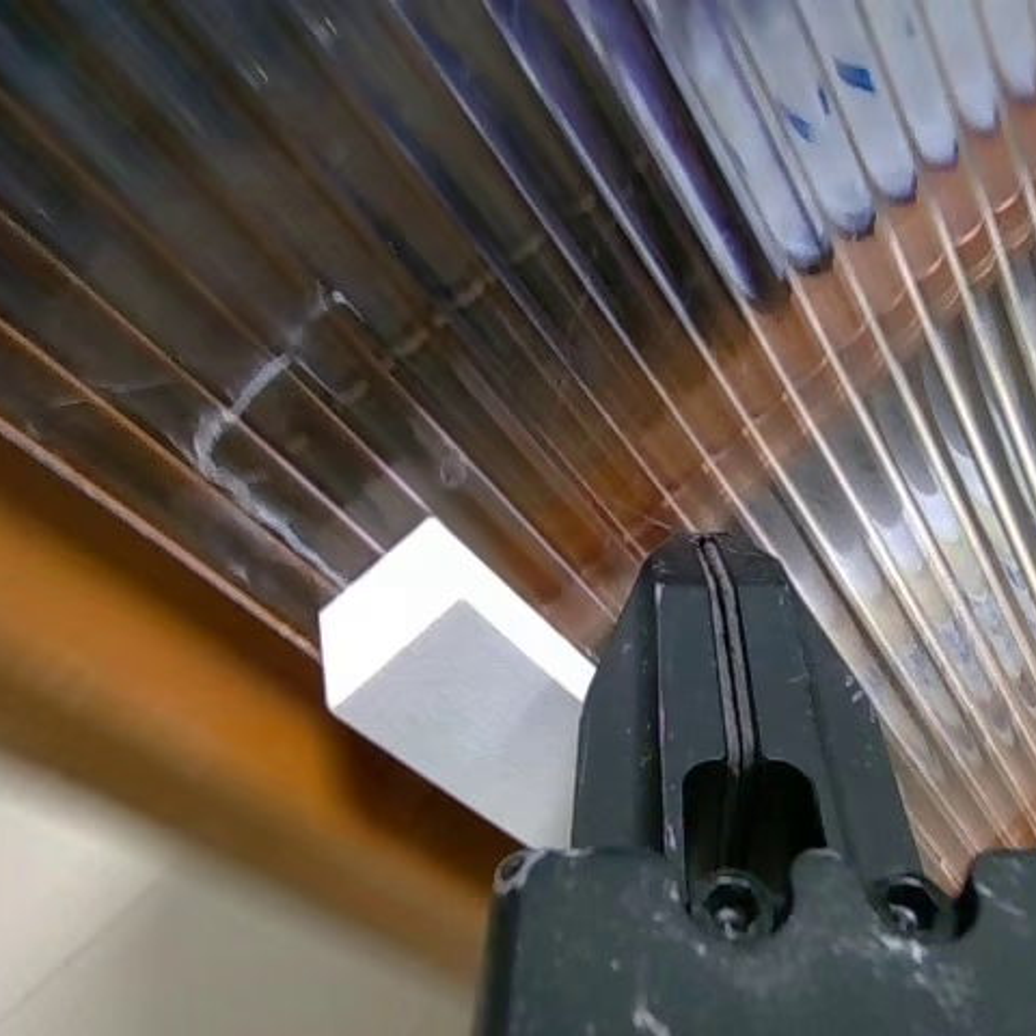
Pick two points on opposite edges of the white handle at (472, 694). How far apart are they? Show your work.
Physical size ~ 2.1 cm
Edges: (407, 764), (543, 619)
Apparent size = sqrt((543 - 407)**2 + (764 - 619)**2) = 199 px
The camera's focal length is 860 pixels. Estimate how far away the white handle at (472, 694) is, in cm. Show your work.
Distance from the camera = focal length * physical size / apparent size = 860 * 2.1 / 199 = 9.1 cm
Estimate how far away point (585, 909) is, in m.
0.057
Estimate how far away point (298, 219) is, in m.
0.091
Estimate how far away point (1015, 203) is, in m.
0.140
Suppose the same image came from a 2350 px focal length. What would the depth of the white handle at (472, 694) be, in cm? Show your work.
Distance from the camera = focal length * physical size / apparent size = 2350 * 2.1 / 199 = 24.8 cm
